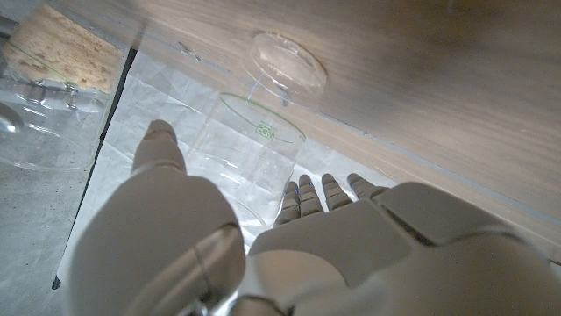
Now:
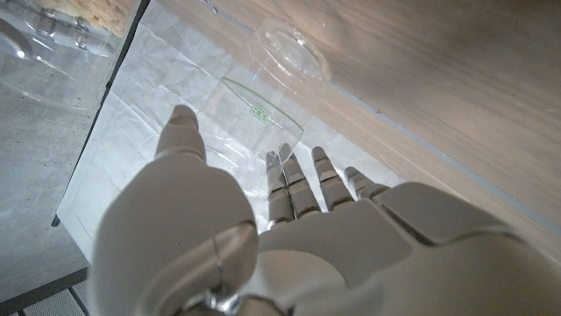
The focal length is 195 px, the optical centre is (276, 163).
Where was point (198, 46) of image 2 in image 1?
[186, 87]
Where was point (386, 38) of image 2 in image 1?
[358, 78]
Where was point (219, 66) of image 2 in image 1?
[208, 102]
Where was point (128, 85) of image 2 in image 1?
[121, 134]
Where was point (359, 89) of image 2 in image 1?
[343, 116]
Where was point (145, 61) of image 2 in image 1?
[136, 108]
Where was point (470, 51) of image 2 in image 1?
[436, 87]
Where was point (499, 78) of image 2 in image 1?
[468, 107]
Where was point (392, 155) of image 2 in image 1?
[387, 166]
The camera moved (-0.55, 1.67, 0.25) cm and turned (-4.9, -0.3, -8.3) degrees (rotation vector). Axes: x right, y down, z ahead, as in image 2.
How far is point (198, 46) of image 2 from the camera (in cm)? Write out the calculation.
Same point in image 1: (186, 87)
Lens distortion: small, but non-square pixels can throw off triangulation
Estimated depth ≈ 62.0 cm
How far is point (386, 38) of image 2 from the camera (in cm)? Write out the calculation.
Same point in image 1: (358, 78)
Lens distortion: small, but non-square pixels can throw off triangulation
Estimated depth ≈ 11.5 cm
